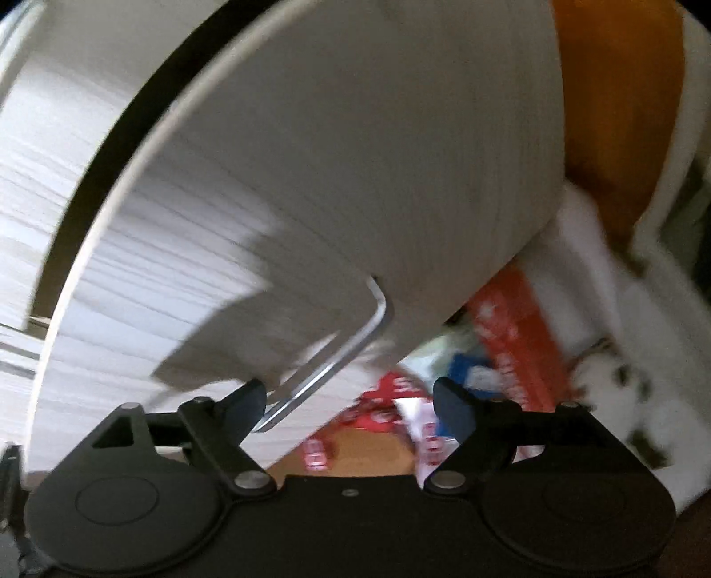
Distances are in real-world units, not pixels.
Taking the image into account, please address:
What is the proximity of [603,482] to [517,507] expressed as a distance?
0.022m

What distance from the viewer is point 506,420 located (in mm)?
79

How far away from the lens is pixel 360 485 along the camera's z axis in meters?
0.056

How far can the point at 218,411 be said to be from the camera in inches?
3.50

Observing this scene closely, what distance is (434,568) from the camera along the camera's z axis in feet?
0.119

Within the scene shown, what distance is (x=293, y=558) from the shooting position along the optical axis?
0.039 metres

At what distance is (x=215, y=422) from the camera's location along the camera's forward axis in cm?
8.1

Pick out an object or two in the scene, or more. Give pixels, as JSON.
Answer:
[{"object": "handle", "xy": [337, 356]}]

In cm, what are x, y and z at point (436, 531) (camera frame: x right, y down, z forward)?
(1.4, 3.8, 4.4)

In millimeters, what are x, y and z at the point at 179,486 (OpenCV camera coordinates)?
(-34, 35, 50)

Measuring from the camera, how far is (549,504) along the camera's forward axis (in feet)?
0.145

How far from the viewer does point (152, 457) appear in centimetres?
5.7

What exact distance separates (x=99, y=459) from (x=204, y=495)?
30 millimetres

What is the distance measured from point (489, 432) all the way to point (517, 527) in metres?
0.036
